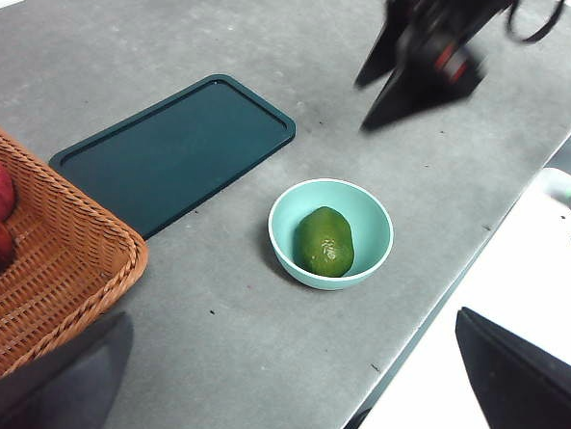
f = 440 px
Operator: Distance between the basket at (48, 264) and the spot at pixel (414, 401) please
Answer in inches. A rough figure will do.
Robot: Estimated: 14 in.
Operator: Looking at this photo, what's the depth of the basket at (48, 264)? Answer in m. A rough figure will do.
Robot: About 0.43 m from the camera.
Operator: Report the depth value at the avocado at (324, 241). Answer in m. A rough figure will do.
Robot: Around 0.42 m.
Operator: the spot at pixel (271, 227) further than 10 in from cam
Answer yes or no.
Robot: Yes
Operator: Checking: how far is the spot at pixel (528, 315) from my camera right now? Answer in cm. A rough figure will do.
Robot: It's about 43 cm away.
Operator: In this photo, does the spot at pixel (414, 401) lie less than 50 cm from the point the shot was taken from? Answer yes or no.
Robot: Yes
